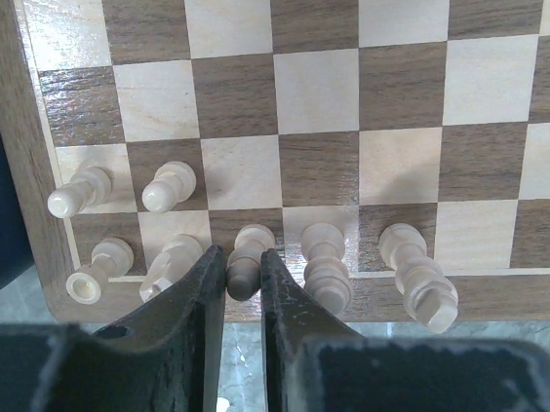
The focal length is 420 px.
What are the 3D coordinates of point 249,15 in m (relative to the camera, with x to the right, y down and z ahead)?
(-0.009, -0.068, 0.149)

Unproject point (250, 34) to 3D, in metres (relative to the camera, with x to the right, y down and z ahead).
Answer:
(-0.009, -0.062, 0.151)

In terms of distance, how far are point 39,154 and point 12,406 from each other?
0.16 meters

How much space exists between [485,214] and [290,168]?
79mm

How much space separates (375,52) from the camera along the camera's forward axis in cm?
15.1

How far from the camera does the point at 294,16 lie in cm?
14.8

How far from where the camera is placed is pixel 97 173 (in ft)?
0.55

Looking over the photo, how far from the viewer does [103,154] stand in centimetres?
16.9

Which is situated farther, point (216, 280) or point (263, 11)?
point (263, 11)

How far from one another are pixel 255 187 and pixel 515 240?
0.11 metres

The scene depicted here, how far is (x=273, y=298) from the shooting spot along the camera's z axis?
0.10 meters

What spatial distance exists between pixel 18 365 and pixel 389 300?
169 mm

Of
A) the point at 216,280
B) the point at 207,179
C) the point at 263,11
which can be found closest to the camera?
the point at 216,280

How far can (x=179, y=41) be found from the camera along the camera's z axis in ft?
0.50

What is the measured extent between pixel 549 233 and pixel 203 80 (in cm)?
14.8

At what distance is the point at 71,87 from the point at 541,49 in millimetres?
173

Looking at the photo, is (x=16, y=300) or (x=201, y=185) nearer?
(x=201, y=185)

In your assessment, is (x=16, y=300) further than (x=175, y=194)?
Yes

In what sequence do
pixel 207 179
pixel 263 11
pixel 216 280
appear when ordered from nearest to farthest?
pixel 216 280
pixel 263 11
pixel 207 179

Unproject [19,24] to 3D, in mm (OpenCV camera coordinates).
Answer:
(-97, -69, 154)

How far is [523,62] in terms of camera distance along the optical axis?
0.490ft

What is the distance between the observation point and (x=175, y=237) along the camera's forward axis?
17.8 centimetres

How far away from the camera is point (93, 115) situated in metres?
0.16
